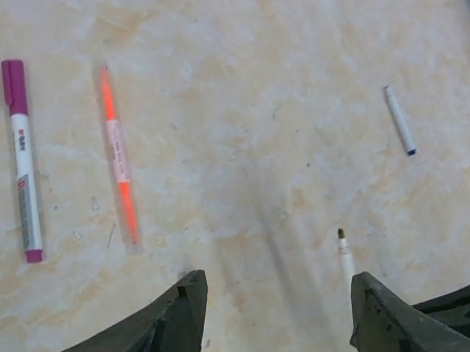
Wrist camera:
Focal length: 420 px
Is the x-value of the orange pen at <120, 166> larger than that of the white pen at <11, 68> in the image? yes
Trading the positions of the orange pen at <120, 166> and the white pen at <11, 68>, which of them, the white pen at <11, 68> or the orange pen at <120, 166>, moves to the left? the orange pen
